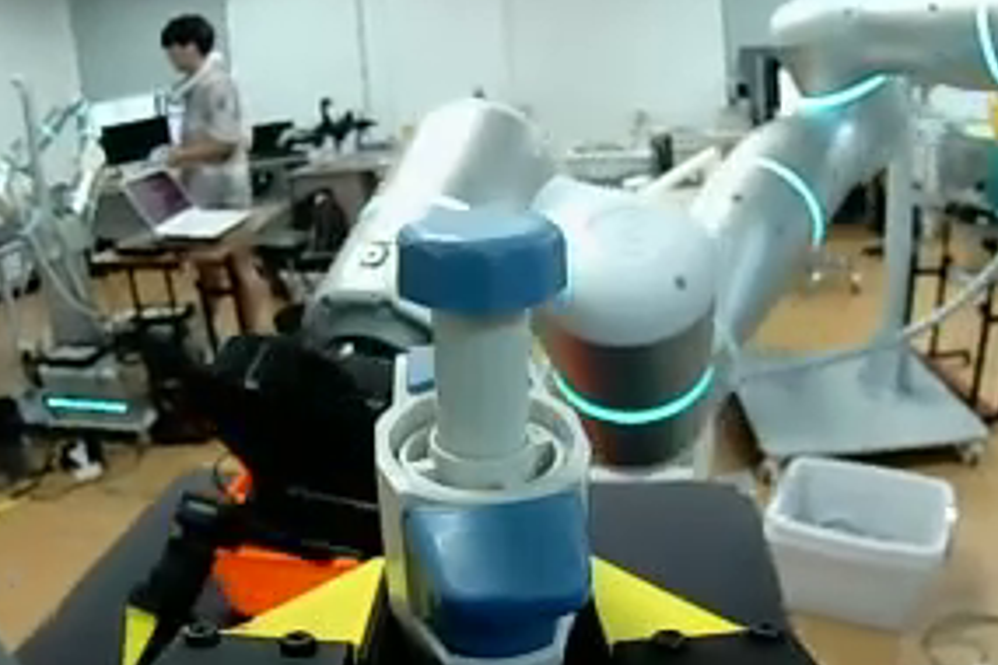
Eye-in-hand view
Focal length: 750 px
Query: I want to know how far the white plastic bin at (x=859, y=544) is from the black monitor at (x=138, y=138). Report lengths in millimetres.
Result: Measured point to point, the white plastic bin at (x=859, y=544) and the black monitor at (x=138, y=138) are 5724 millimetres apart.
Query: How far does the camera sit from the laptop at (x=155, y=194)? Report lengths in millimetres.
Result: The laptop at (x=155, y=194) has a depth from the camera of 2645 millimetres.
